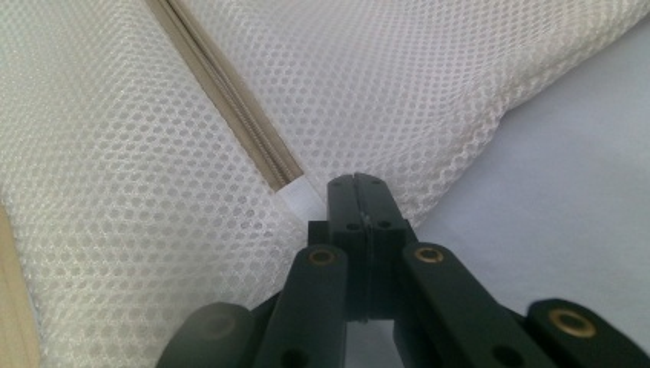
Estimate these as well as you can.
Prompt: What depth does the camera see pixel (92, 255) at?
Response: 88mm

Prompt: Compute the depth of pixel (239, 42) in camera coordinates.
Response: 138mm

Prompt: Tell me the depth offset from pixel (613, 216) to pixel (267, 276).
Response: -33mm

